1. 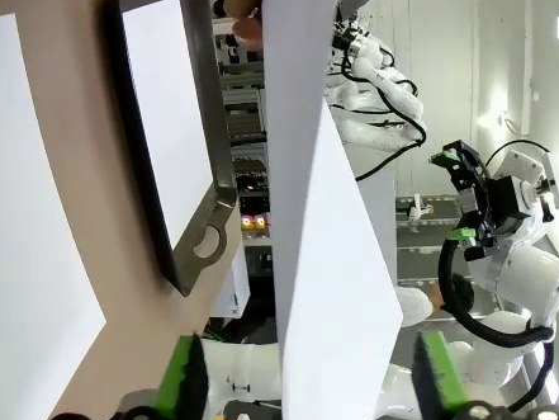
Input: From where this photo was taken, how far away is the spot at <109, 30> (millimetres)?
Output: I'd say 425 millimetres.
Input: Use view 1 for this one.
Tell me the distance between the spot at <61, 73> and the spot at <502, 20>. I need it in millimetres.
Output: The distance is about 4495 millimetres.
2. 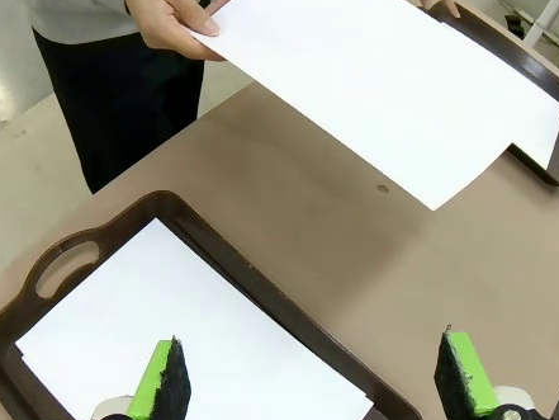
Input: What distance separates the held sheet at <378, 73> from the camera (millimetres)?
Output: Its depth is about 414 millimetres.
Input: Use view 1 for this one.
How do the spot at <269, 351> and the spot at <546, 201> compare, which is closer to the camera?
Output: It looks like the spot at <546, 201> is nearer.
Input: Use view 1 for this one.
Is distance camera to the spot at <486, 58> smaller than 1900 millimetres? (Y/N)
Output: N
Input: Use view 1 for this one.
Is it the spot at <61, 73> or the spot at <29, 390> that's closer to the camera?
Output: The spot at <29, 390> is closer to the camera.
